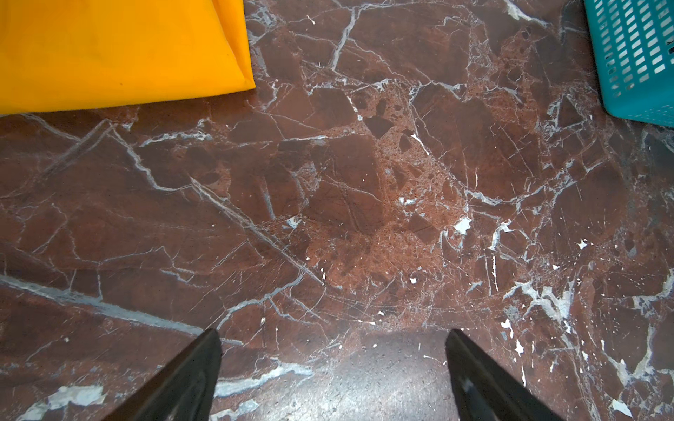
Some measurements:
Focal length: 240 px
How far off is the point at <286, 392> from the point at <276, 260> in inches? Answer: 3.8 inches.
please estimate depth for the point at <198, 107>
I need it in inches. Answer: 8.3 inches.
distance camera the point at <276, 260>
I need it in inches. Answer: 7.9 inches.
Find the distance between the point at <480, 307> and the camera. I need it in inches. Answer: 9.1 inches.
